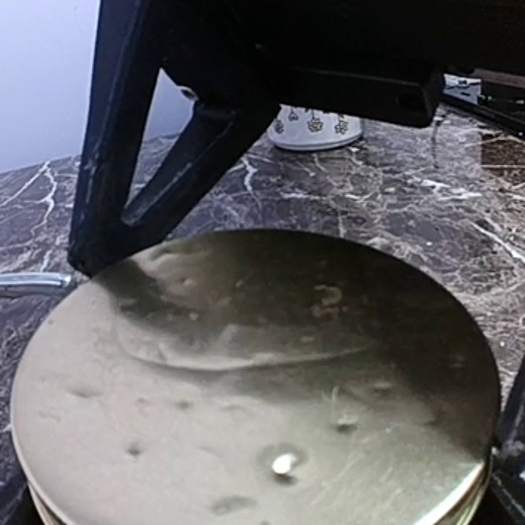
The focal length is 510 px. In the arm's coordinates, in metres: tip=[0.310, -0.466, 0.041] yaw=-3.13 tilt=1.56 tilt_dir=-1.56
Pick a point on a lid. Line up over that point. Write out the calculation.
Lid: pixel (255, 391)
Going straight down, the gripper lands at: (262, 478)
Gap right in the picture ≈ 0.003 m
Gap up in the picture ≈ -0.007 m (measured in the arm's xy plane; from this camera angle, the point appears above the landing spot)
Picture right, in the arm's axes = (cos(yaw), sin(yaw)) = (cos(-3.13), sin(-3.13)) = (-1.000, -0.012)
Picture up, in the arm's axes = (-sin(yaw), cos(yaw)) = (0.012, -1.000)
Move = gap right × picture right + gap up × picture up = 0.003 × (-1.000, -0.012) + (-0.007) × (0.012, -1.000) = (-0.003, 0.007) m
Goal = tip + move = (0.310, -0.466) + (-0.003, 0.007) = (0.307, -0.459) m
Length of the move = √((-0.003)² + 0.007²) = 0.008 m
Lined up to begin with (within 0.02 m)? 0.008 < 0.02, so yes
